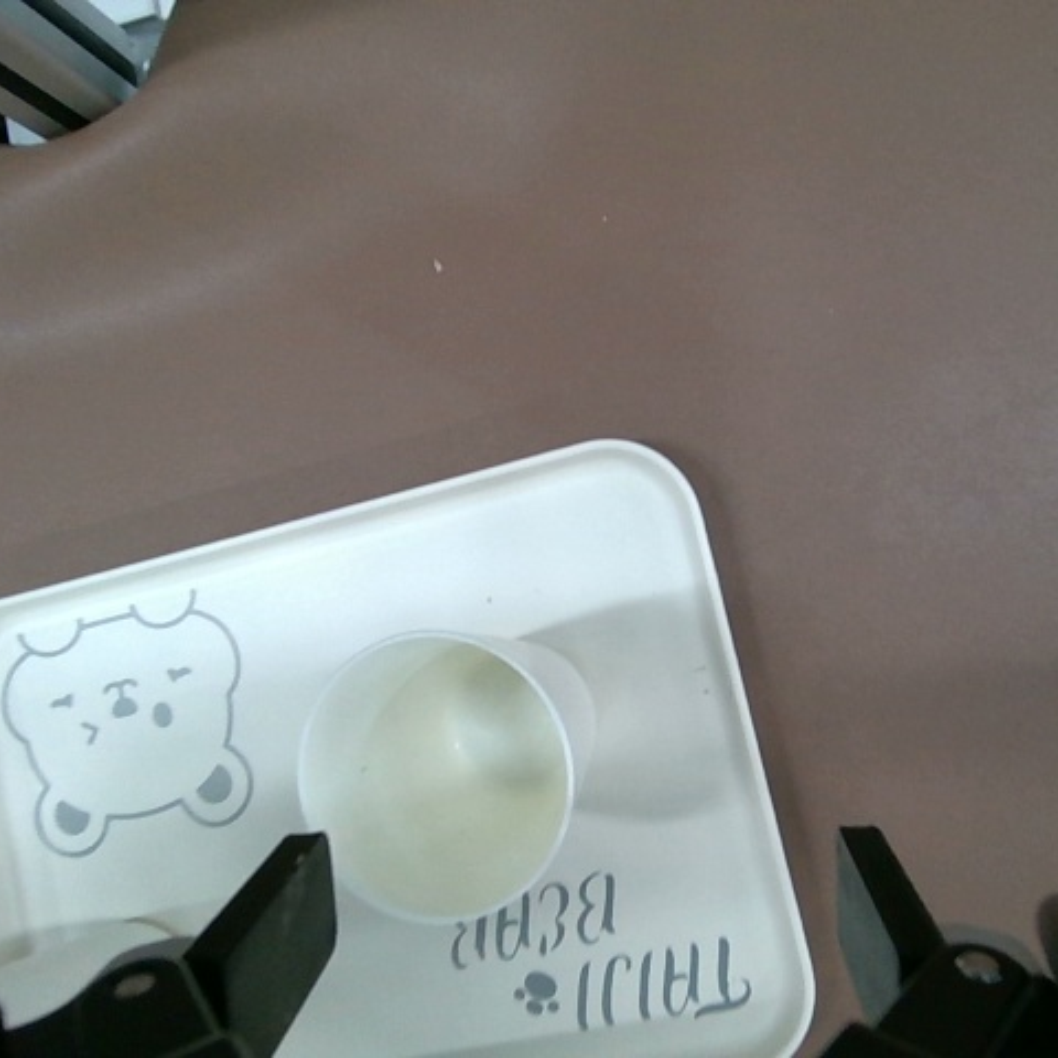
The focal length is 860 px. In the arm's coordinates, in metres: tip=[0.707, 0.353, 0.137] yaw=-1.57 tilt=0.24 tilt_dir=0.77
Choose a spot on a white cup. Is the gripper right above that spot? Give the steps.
White cup: pixel (446, 743)
Spot straight below the gripper: (671, 723)
Offset right in the picture ≈ -0.083 m
Offset up in the picture ≈ -0.009 m
Picture right, in the arm's axes = (cos(yaw), sin(yaw)) = (cos(-1.57), sin(-1.57)) = (0.001, -1.000)
Picture up, in the arm's axes = (-sin(yaw), cos(yaw)) = (1.000, 0.001)
Move = offset right · picture right + offset up · picture up = -0.083 · (0.001, -1.000) + (-0.009) · (1.000, 0.001) = (-0.009, 0.083) m
Goal = tip + move = (0.707, 0.353) + (-0.009, 0.083) = (0.698, 0.436) m
Length of the move = √((-0.009)² + 0.083²) = 0.083 m
Lined up (within 0.02 m)? 0.083 ≥ 0.02, so no
